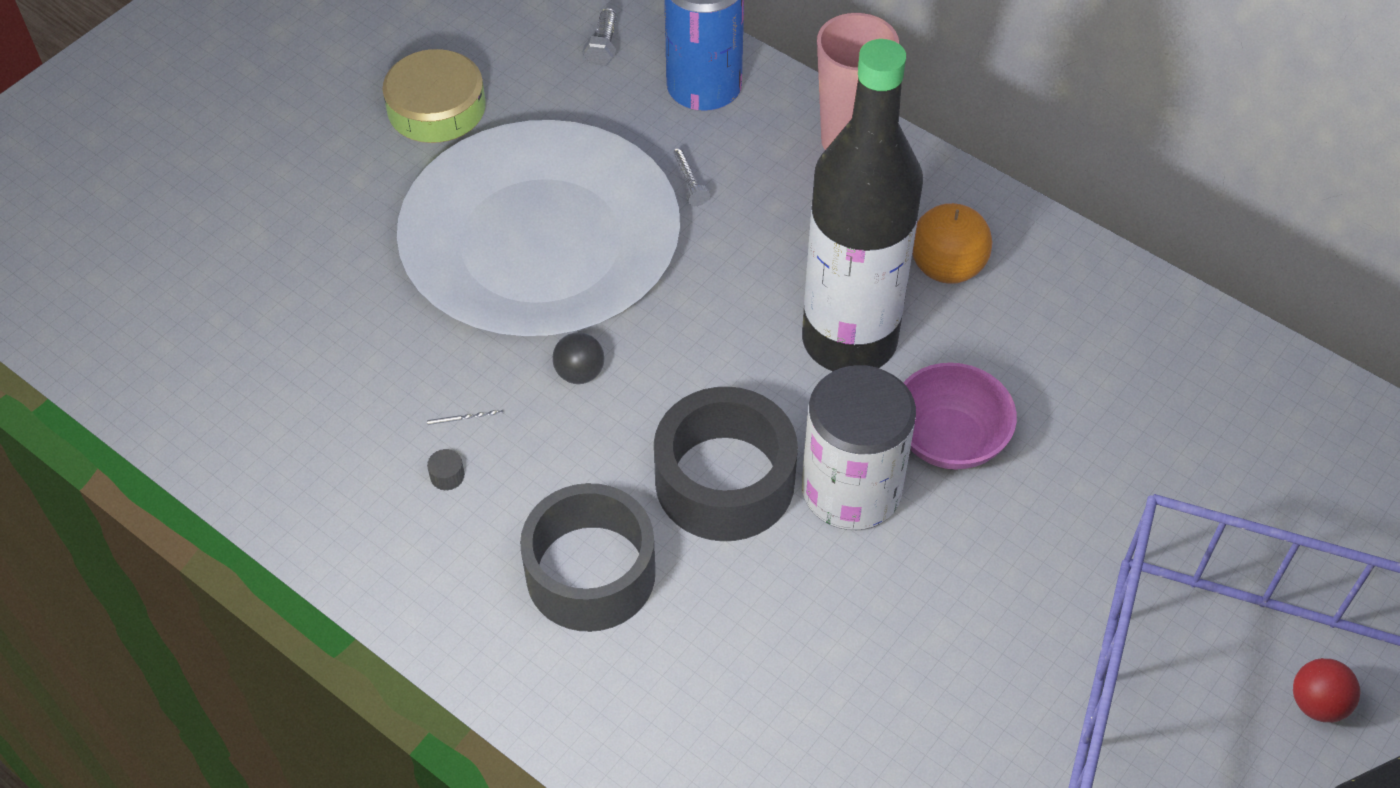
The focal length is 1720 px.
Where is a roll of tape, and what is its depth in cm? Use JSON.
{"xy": [731, 422], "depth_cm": 127.9}
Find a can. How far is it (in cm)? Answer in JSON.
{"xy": [434, 96], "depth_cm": 145.3}
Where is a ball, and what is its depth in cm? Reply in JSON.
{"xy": [1326, 690], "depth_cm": 113.4}
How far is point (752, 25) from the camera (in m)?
1.92
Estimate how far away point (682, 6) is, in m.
1.40
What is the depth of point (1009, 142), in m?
1.77
